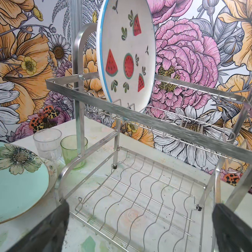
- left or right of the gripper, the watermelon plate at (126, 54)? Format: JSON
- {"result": "left"}
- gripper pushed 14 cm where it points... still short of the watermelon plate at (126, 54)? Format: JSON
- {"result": true}
